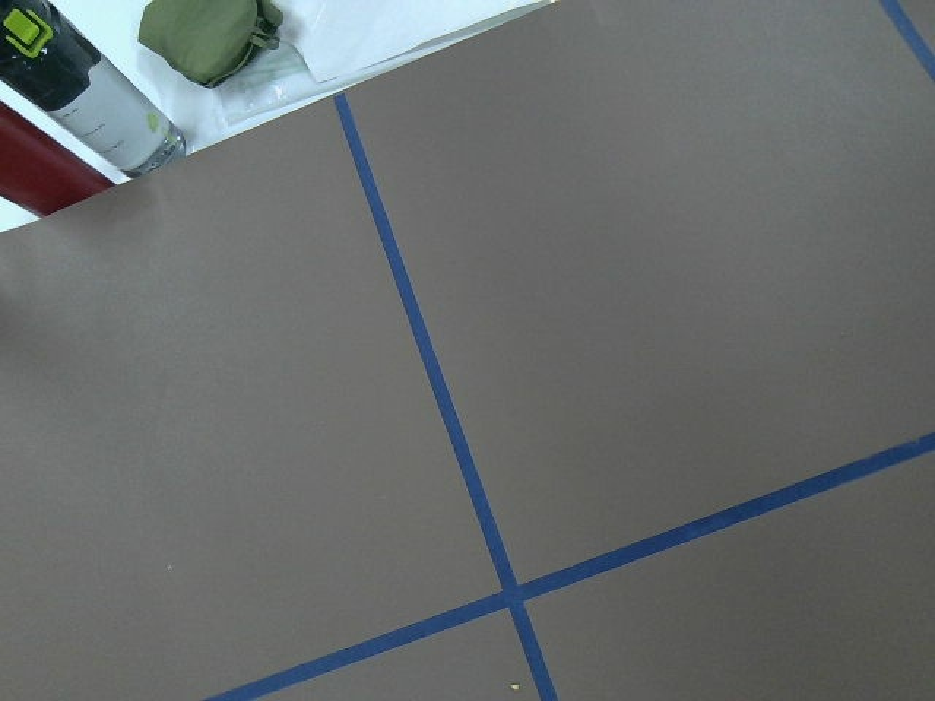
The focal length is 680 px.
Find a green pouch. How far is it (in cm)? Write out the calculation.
Position in the image: (206, 37)
Opposite edges: (143, 43), (278, 43)
Size in pixels = 278 − 143 = 135 px
Real size ≈ 13.1 cm
Distance from the camera = focal length × real size / size in pixels = 680 × 13.1 / 135 = 66.0 cm
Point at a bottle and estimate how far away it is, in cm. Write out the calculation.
Position in the image: (50, 64)
Opposite edges: (53, 117), (107, 62)
Size in pixels = √((107 − 53)² + (117 − 62)²) = 77 px
Real size ≈ 6.3 cm
Distance from the camera = focal length × real size / size in pixels = 680 × 6.3 / 77 = 55.6 cm
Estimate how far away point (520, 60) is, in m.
0.52
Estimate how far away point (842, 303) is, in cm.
44.1
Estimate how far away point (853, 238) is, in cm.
45.0
